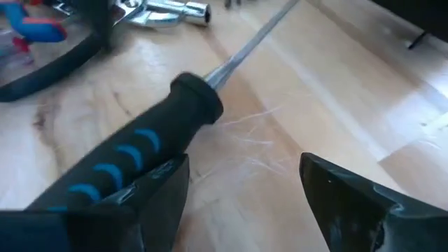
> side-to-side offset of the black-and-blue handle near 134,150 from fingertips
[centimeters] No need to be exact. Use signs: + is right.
-5
